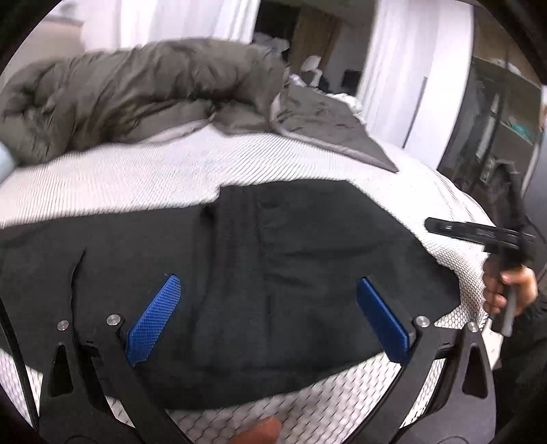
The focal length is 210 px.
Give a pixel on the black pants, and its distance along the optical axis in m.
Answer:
[273,273], 0.223 m

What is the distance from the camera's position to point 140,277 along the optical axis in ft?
0.63

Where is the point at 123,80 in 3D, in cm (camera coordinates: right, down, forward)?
(-42.8, -40.6, 41.6)

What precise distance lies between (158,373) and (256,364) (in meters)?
0.09

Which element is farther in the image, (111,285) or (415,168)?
(415,168)

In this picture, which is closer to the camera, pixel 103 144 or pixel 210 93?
pixel 103 144

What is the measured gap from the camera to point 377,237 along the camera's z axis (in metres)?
0.29

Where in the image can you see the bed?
(136, 178)

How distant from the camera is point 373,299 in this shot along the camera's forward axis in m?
0.09

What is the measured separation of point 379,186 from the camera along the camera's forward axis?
1.764ft

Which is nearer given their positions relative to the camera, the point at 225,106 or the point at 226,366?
the point at 226,366

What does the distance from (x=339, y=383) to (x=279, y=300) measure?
0.11 metres

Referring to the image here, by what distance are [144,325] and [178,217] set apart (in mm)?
232

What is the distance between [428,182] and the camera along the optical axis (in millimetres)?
690

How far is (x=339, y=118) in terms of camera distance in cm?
91.2

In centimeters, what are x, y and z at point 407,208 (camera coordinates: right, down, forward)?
(36.7, -2.3, 46.7)

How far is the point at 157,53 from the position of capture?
459 millimetres

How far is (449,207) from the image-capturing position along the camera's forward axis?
528mm

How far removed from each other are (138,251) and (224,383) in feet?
0.58
